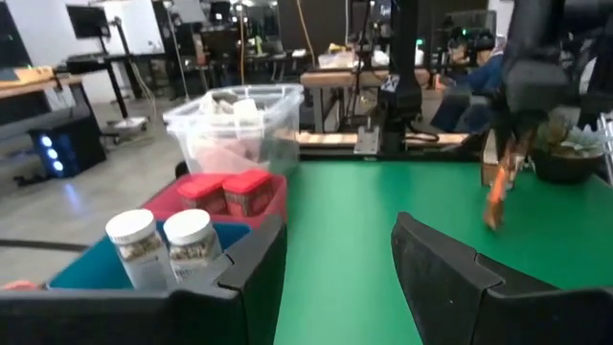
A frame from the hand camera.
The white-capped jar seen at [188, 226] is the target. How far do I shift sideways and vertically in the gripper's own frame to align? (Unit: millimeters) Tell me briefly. Shift 134 mm left and 101 mm down.
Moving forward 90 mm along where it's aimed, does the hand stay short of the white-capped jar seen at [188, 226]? Yep
